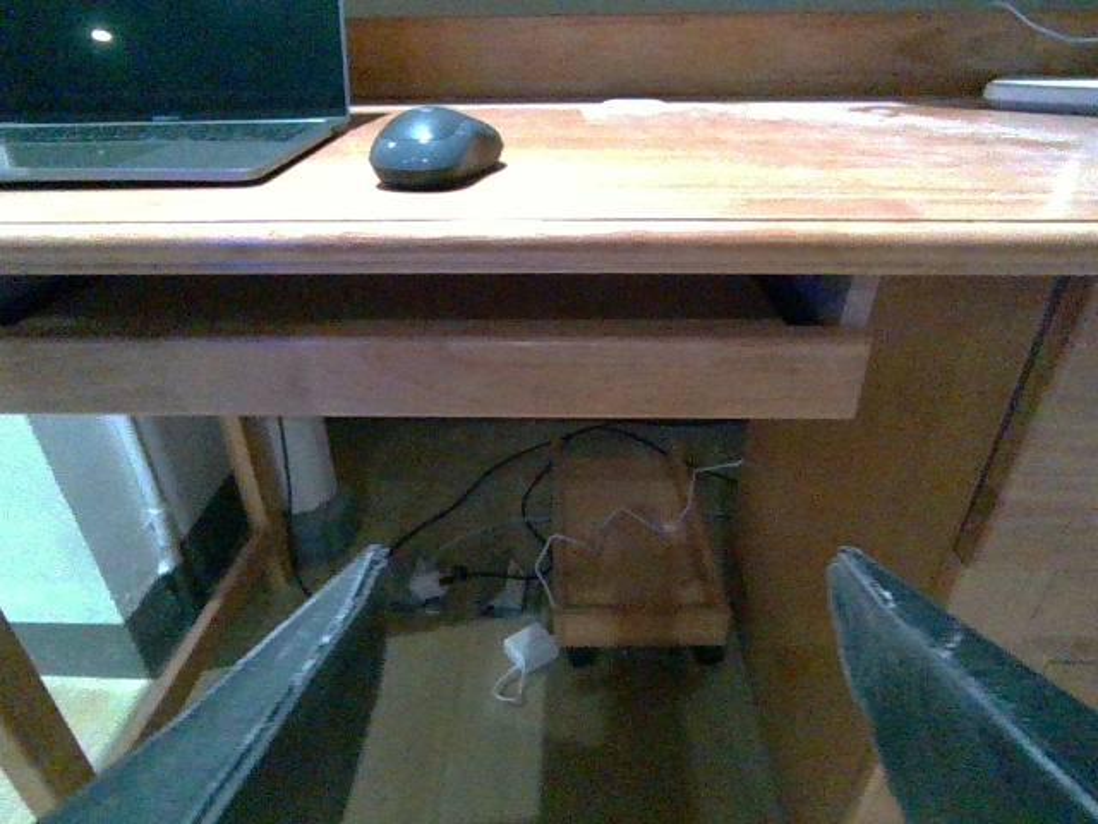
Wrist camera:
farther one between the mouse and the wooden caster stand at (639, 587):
The wooden caster stand.
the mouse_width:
45mm.
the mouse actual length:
75mm.
